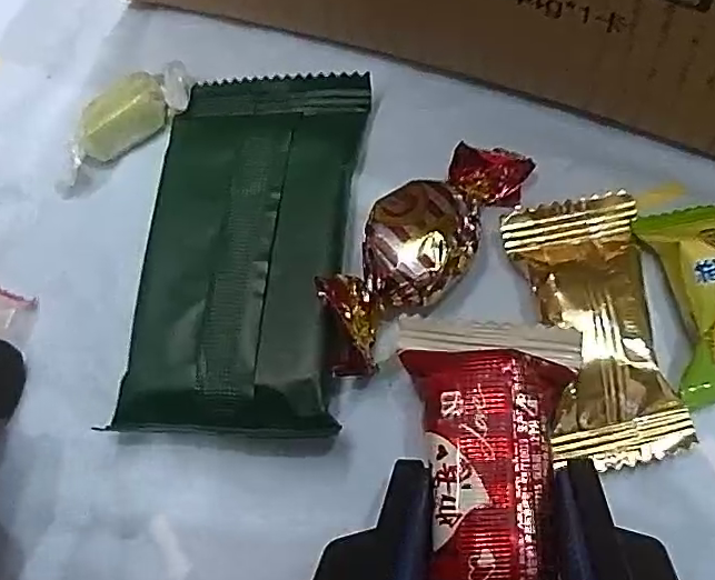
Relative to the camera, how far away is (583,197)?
0.459 ft

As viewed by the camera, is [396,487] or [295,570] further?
[295,570]

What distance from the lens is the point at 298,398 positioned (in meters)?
0.132

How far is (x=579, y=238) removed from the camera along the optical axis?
0.449ft

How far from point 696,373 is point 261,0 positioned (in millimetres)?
138

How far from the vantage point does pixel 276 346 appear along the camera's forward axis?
13.6 centimetres

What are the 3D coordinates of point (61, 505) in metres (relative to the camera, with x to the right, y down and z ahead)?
(-0.070, 0.048, 0.142)

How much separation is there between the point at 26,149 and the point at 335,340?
11.7cm

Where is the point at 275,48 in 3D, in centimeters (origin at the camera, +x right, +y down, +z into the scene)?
(-2.4, -6.5, 17.8)

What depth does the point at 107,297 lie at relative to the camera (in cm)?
15.9

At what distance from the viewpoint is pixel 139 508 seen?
5.45 inches

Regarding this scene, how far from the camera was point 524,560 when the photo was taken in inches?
4.05

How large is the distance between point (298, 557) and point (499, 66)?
4.54 inches

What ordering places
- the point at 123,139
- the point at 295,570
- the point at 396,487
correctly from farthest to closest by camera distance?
the point at 123,139
the point at 295,570
the point at 396,487

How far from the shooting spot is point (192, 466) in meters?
0.140

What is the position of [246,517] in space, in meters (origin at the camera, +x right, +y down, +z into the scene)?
(-0.024, 0.046, 0.134)

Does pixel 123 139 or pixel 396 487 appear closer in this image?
pixel 396 487

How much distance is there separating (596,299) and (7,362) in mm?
134

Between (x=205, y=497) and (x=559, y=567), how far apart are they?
7.4 centimetres

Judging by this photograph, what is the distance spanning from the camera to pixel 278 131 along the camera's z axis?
0.523 ft

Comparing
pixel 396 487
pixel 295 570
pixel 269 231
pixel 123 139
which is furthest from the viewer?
pixel 123 139

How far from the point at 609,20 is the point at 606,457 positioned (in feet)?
0.279

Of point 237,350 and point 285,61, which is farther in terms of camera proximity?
point 285,61
